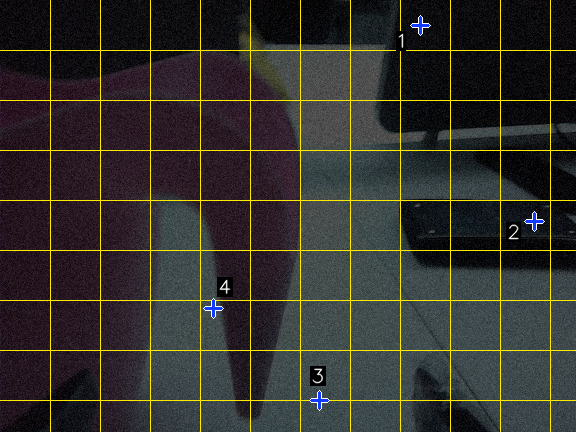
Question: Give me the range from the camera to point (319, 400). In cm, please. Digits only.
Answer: 26.6

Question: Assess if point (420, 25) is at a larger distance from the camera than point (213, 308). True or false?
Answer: true

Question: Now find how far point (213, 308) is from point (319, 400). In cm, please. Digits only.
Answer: 11.3

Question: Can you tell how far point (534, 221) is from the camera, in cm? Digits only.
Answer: 41.1

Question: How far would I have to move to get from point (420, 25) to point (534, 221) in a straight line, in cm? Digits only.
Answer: 28.6

